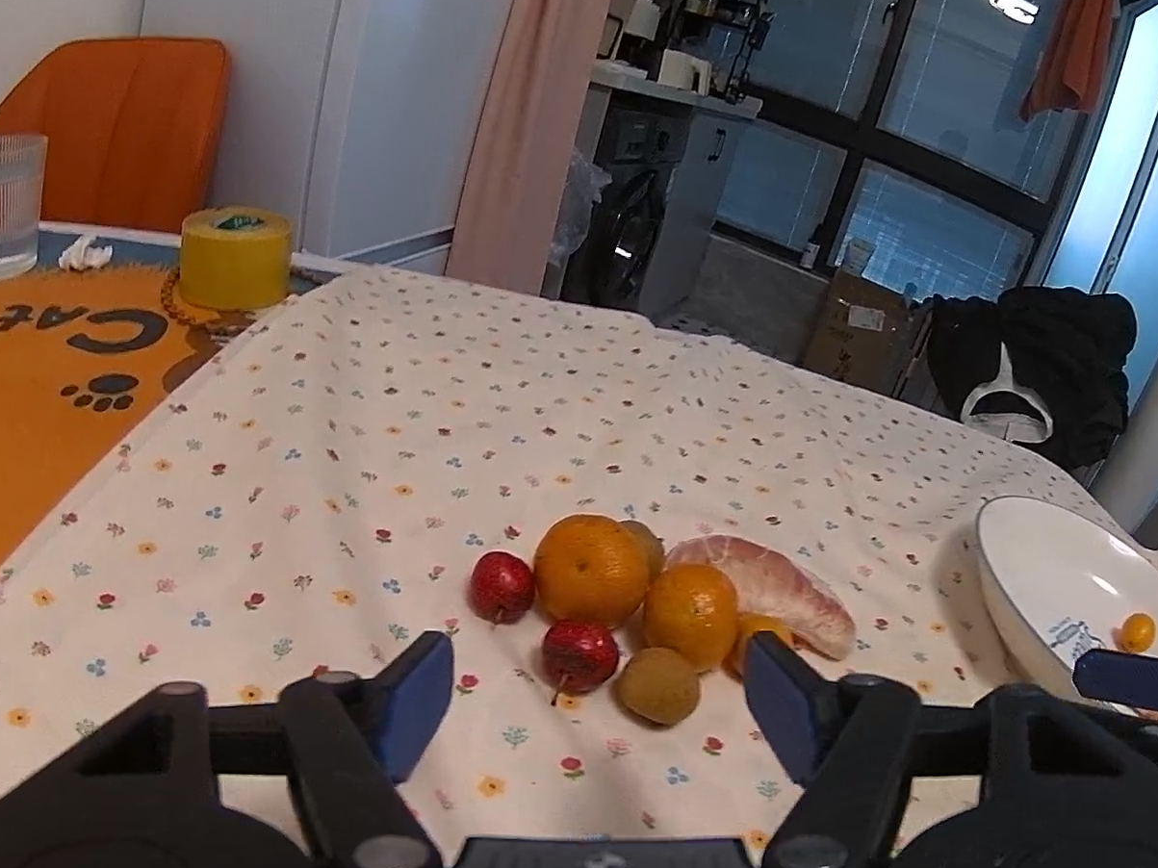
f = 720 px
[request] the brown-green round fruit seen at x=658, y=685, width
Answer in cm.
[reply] ~2.8cm
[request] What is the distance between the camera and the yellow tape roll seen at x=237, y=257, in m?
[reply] ~0.396m
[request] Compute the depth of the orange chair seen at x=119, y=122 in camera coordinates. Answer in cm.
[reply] ~77.6cm
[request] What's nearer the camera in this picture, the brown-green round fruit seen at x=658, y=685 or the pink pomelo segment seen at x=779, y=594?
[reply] the brown-green round fruit
